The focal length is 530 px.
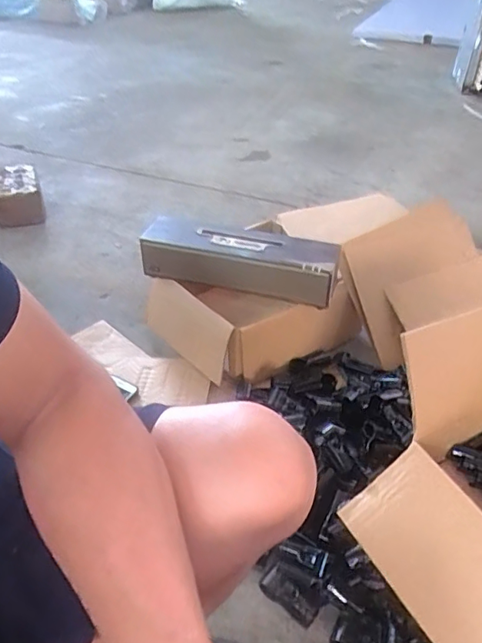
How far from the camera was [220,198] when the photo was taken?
5.650 feet

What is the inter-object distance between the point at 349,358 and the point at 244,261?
0.932 feet

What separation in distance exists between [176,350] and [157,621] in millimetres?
840

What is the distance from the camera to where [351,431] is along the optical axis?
874 millimetres

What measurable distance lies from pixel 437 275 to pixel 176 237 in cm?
53.1

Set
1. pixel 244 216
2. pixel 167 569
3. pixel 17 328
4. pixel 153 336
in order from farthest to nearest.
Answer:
pixel 244 216 → pixel 153 336 → pixel 17 328 → pixel 167 569

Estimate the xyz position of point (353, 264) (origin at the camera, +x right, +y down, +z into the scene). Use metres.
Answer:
(0.231, -0.118, 1.086)

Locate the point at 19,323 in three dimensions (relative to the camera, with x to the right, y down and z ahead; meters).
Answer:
(-0.144, 0.001, 0.344)

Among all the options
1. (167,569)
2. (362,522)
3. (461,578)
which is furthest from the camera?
(362,522)

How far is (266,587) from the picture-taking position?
28.31 inches

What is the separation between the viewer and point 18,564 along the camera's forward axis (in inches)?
16.17

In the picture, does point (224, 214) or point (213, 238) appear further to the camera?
point (224, 214)

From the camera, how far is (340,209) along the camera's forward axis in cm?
127.4

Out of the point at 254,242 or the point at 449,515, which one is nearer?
the point at 449,515

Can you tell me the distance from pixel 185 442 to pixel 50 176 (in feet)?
6.248

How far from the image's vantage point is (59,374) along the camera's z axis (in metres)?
0.356

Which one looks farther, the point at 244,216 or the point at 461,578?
the point at 244,216

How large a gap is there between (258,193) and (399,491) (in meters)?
1.254

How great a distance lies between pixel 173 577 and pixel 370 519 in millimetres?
398

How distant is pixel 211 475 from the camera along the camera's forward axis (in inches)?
15.16

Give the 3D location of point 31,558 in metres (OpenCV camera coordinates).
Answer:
(-0.164, 0.186, 0.413)

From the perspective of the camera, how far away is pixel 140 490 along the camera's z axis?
33.8 centimetres

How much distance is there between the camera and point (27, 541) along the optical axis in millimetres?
417
